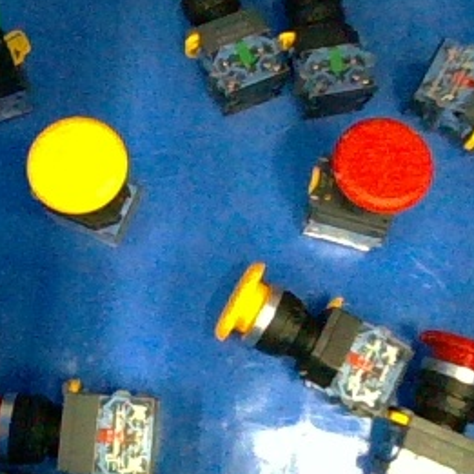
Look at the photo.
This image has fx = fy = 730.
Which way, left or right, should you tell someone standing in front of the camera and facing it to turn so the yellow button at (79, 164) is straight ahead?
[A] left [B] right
B
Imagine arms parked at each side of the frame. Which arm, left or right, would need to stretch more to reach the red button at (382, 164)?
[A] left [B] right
A
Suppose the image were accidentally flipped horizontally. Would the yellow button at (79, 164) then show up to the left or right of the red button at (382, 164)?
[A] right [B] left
A
